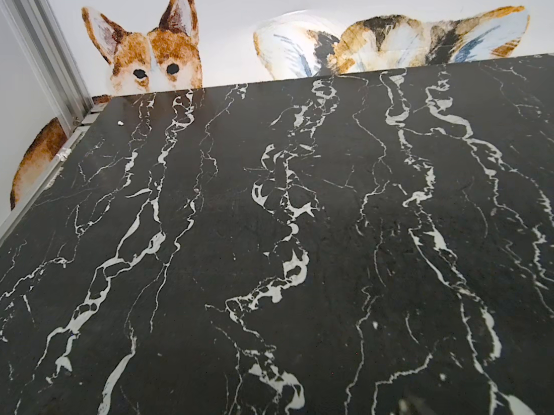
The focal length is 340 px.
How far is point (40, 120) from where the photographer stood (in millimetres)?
383

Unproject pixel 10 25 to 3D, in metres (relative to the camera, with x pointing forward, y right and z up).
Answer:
(0.346, -0.295, 0.189)

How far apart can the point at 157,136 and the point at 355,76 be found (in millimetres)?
226

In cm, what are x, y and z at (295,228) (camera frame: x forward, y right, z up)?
(24.4, 1.1, -1.4)

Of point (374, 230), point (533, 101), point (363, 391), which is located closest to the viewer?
point (363, 391)

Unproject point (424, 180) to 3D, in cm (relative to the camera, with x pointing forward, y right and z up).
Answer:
(26.9, 10.6, 1.8)

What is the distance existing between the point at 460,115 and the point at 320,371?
0.26 m

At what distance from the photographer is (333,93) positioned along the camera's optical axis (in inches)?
14.73

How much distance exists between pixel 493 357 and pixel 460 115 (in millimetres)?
211

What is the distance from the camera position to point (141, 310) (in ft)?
0.66

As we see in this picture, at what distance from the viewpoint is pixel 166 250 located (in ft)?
0.77

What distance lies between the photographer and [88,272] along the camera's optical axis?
225 mm

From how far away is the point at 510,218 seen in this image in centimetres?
23.9

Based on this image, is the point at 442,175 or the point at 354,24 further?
the point at 354,24

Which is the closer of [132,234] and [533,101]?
[132,234]

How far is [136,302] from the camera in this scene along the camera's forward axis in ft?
0.68

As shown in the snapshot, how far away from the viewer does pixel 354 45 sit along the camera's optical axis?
42.4 centimetres

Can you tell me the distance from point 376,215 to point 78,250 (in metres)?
0.22

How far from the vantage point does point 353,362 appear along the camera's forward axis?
176 millimetres

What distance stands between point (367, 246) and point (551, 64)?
290mm

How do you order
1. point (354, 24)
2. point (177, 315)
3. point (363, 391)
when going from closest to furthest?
point (363, 391)
point (177, 315)
point (354, 24)

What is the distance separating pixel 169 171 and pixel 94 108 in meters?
0.21

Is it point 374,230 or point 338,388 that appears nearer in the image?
point 338,388
